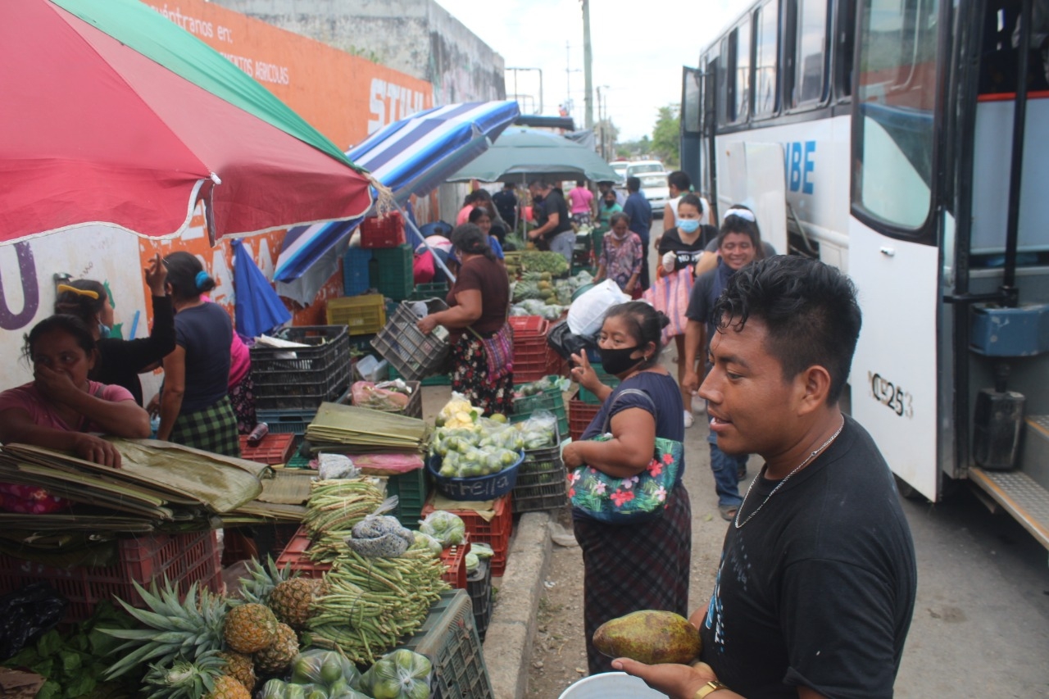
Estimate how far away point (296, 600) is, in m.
2.959
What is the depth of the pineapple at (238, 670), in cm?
262.7
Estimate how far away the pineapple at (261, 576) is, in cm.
307.8
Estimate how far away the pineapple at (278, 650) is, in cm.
273.6
